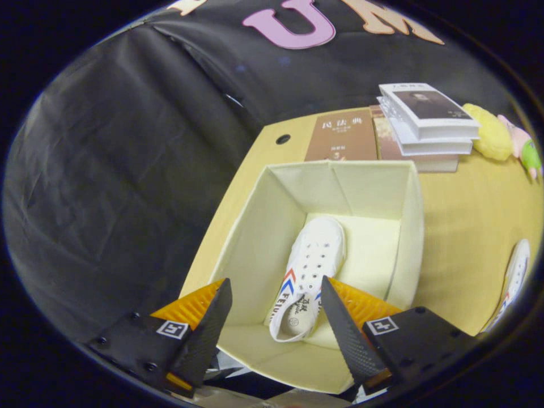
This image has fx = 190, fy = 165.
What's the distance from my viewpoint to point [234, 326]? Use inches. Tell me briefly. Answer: Point [234, 326] is at a depth of 8.6 inches.
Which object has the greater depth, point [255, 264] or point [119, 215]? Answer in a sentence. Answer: Comparing point [255, 264] with point [119, 215], the object at greater depth is point [119, 215].
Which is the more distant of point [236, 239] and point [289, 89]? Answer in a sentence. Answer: Between point [236, 239] and point [289, 89], the object deeper in the scene is point [289, 89].
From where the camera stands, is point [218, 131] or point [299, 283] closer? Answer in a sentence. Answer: In the depth comparison of point [218, 131] and point [299, 283], the closer one is point [299, 283].
